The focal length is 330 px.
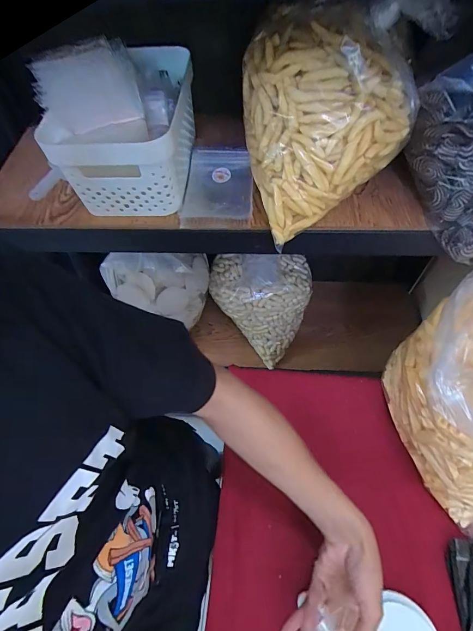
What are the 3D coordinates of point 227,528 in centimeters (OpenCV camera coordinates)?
(-1.5, 35.9, 55.8)

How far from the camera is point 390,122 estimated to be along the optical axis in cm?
39.4

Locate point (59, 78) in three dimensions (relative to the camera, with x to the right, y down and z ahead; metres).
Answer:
(-0.217, -0.292, 0.408)

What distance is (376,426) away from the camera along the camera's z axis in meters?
0.630

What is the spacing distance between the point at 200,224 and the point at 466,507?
59.2cm

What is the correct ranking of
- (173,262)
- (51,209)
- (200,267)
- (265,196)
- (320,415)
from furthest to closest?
1. (200,267)
2. (173,262)
3. (320,415)
4. (51,209)
5. (265,196)

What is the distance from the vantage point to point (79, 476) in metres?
0.250

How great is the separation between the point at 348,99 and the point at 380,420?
530 mm

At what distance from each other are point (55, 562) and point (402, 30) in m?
0.659

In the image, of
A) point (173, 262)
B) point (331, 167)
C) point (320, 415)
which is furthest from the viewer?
point (173, 262)

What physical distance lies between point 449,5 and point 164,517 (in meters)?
0.681

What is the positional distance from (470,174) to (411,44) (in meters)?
0.198

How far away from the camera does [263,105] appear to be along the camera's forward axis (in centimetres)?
41.1

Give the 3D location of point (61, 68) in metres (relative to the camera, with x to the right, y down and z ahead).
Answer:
(-0.209, -0.295, 0.397)

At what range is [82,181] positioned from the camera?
450mm

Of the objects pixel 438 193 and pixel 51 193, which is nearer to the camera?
pixel 438 193

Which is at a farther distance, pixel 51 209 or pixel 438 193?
pixel 51 209

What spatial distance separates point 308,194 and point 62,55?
13.01 inches

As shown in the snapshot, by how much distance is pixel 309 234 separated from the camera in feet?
1.542

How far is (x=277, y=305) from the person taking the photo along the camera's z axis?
2.598 ft

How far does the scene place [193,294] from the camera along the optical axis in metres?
0.797

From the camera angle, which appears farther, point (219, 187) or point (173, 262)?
point (173, 262)

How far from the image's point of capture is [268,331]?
2.769 ft
